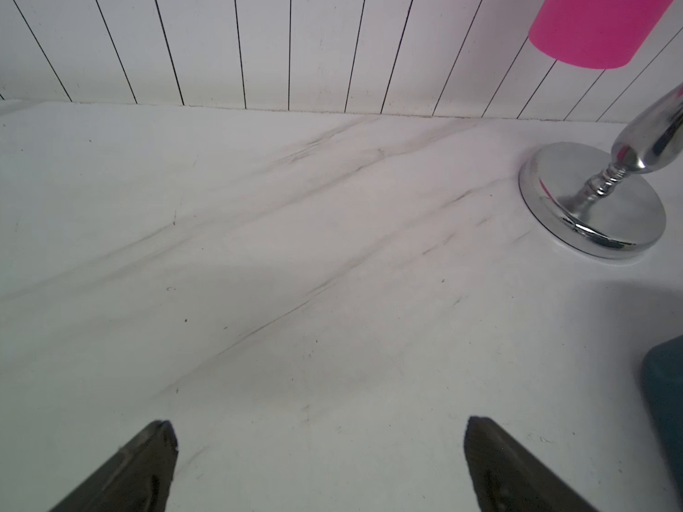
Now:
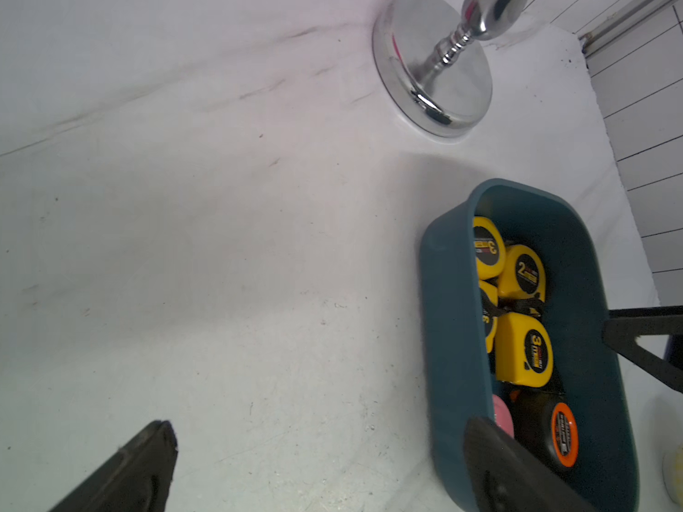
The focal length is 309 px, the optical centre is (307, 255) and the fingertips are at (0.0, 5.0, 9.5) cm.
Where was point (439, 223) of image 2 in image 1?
[661, 352]
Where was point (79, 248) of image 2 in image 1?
[331, 378]
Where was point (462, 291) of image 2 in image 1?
out of view
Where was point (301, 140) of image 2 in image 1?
[476, 280]
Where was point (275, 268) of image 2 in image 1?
[474, 397]
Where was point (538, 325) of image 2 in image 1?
out of view
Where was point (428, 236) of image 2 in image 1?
[650, 366]
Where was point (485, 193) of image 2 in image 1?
out of view
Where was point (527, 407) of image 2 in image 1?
out of view
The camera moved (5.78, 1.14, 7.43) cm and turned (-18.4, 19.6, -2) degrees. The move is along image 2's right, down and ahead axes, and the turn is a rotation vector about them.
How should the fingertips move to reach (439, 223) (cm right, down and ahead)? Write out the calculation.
Match in image 1: (661, 352)
Lens distortion: small, but non-square pixels can throw off triangulation
Estimated depth ≈ 25.0 cm
Right of the camera = (x − centre x) × depth / focal length = (439 − 307) × 25.0 / 309 = 10.7 cm
Down from the camera = (y − centre y) × depth / focal length = (223 − 255) × 25.0 / 309 = -2.6 cm
Offset = (right, down, depth) − fingertips = (10.7, -2.6, 25.0) − (0.0, 5.0, 9.5) = (10.7, -7.6, 15.5) cm
Between the fingers? no
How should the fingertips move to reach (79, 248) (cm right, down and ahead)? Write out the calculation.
Match in image 1: (331, 378)
Lens distortion: small
With the camera's turn undone = (331, 378) rotated by (18.4, -19.6, 2) degrees = (222, 273)
Shift in x = 222 − 79 = 143 px
Pixels from centre = 222 − 307 = -85 px
Depth = (focal length × move right − pixels from centre × move ahead) / shift = (309 × 5.78 − (-85) × 7.43) / 143 = (1786.02 − (-631.55)) / 143 = 2417.57 / 143 = 16.9 cm
Right of the camera = (x − centre x) × depth / focal length = (79 − 307) × 16.9 / 309 = -12.5 cm
Down from the camera = (y − centre y) × depth / focal length = (248 − 255) × 16.9 / 309 = -0.4 cm
Offset = (right, down, depth) − fingertips = (-12.5, -0.4, 16.9) − (0.0, 5.0, 9.5) = (-12.5, -5.4, 7.4) cm
Between the fingers? no
